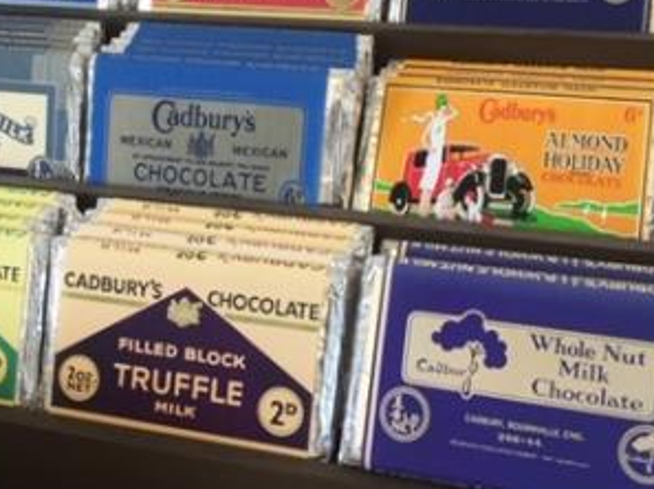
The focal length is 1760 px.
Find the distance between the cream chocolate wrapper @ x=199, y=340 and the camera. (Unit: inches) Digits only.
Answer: 21.3
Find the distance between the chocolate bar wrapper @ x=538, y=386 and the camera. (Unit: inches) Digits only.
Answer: 20.1
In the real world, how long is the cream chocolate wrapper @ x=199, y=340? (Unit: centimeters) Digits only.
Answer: 9.1
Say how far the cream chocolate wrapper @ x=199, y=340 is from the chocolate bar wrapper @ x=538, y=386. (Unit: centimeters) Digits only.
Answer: 10.2
